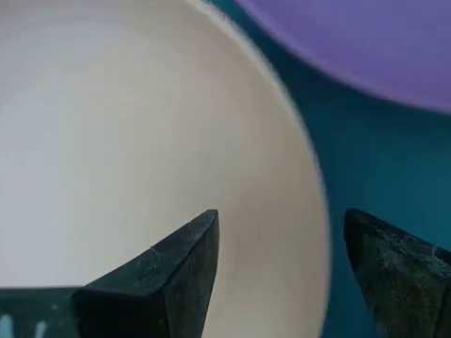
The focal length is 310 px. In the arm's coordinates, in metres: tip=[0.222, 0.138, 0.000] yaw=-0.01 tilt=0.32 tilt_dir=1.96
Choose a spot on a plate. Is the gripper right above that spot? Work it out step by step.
Plate: pixel (317, 235)
Where the gripper would land: (286, 221)
Gap right in the picture ≈ 0.011 m
Gap up in the picture ≈ -0.005 m
Picture right, in the arm's axes = (cos(yaw), sin(yaw)) = (cos(-0.01), sin(-0.01)) = (1.000, -0.010)
Picture up, in the arm's axes = (-sin(yaw), cos(yaw)) = (0.010, 1.000)
Move = gap right * picture right + gap up * picture up = 0.011 * (1.000, -0.010) + (-0.005) * (0.010, 1.000) = (0.011, -0.005) m
New position = tip + move = (0.222, 0.138) + (0.011, -0.005) = (0.233, 0.133) m
Distance to move = sqrt(0.011^2 + (-0.005)^2) = 0.012 m
Lined up (within 0.02 m)? 0.012 < 0.02, so yes
